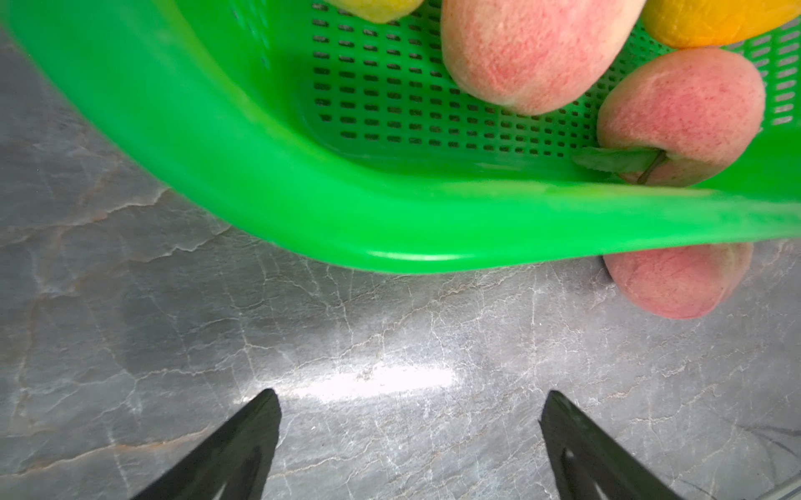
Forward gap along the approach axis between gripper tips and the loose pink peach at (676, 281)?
7.3 centimetres
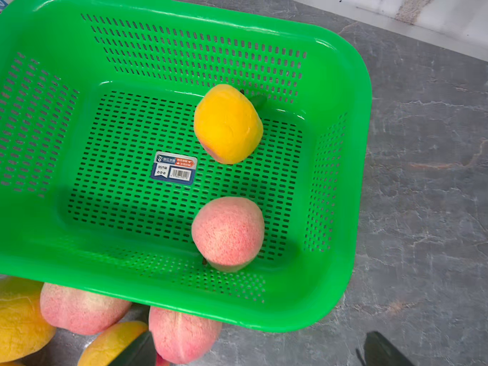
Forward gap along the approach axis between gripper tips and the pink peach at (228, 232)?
13.1 centimetres
